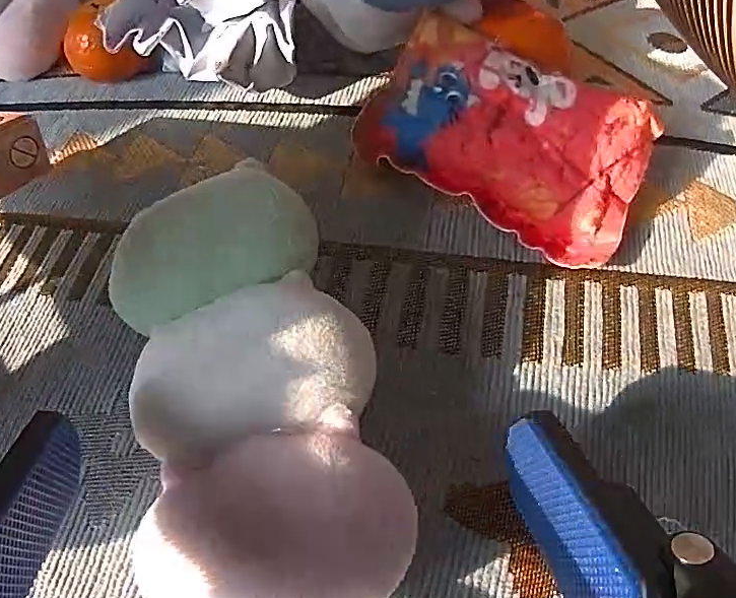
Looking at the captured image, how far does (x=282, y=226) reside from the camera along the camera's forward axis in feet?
0.467

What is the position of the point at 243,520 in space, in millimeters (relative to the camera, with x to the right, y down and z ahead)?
(-21, 39, 103)

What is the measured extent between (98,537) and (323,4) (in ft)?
0.557

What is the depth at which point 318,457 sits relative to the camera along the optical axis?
0.361 feet

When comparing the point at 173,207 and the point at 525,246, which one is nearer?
the point at 173,207

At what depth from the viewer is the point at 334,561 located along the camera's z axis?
0.330 ft

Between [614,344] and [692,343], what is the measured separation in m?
0.023

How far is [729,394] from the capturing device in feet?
0.466

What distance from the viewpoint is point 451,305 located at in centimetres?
16.2

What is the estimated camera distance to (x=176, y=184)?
0.630 ft

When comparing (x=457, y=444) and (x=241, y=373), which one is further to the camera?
(x=457, y=444)

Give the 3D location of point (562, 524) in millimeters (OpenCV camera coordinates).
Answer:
(32, 36, 93)

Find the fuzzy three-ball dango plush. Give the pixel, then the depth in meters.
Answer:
[256,405], 0.118 meters

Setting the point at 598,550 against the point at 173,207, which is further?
the point at 173,207

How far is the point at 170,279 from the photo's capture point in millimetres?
135

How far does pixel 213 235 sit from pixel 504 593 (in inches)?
4.01

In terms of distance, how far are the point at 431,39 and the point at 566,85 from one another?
44 millimetres

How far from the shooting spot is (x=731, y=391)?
14.2cm
